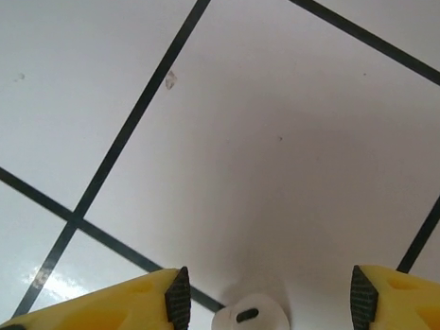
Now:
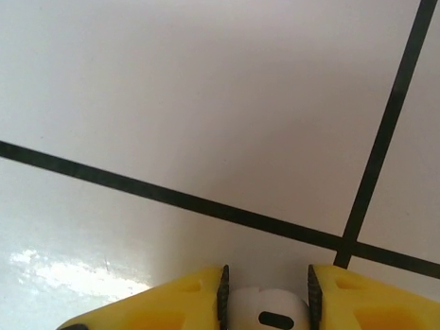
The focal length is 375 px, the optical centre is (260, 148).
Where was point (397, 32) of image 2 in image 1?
[409, 226]
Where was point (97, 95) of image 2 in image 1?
[181, 217]
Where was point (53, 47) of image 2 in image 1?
[160, 177]
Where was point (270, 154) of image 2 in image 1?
[294, 292]
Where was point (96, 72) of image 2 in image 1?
[184, 201]
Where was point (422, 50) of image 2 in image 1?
[426, 244]
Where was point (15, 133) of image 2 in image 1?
[116, 229]
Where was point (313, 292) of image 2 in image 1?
on the gripper
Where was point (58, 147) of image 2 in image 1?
[142, 247]
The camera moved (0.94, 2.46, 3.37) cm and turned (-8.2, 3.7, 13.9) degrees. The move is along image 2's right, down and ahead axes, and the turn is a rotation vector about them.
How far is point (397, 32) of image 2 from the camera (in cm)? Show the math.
Match in image 1: (409, 226)
Lens distortion: small
With the camera's turn undone = (409, 226) rotated by (8.2, -3.7, -13.9) degrees = (388, 137)
Disparity in y = 137 - 32 = 105 px
Pixels from centre = 137 - 148 = -11 px
Depth = (focal length × move down - pixels from centre × move ahead) / disparity = (375 × 2.46 - (-11) × 3.37) / 105 = (922.5 - (-37.07)) / 105 = 959.57 / 105 = 9.1 cm
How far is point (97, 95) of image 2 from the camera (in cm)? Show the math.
Match in image 1: (181, 217)
Lens distortion: small
With the camera's turn undone = (181, 217) rotated by (8.2, -3.7, -13.9) degrees = (170, 183)
Disparity in y = 183 - 95 = 88 px
Pixels from centre = 183 - 148 = 35 px
Depth = (focal length × move down - pixels from centre × move ahead) / disparity = (375 × 2.46 - 35 × 3.37) / 88 = (922.5 - 117.95) / 88 = 804.55 / 88 = 9.1 cm
